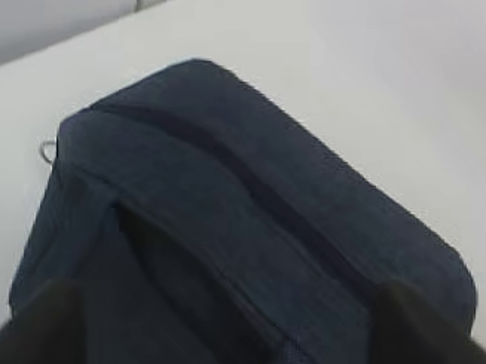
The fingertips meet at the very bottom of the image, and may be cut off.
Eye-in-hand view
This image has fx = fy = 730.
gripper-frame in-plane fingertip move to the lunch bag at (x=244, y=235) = right by 9mm, down by 72mm
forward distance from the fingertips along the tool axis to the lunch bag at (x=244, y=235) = 171mm
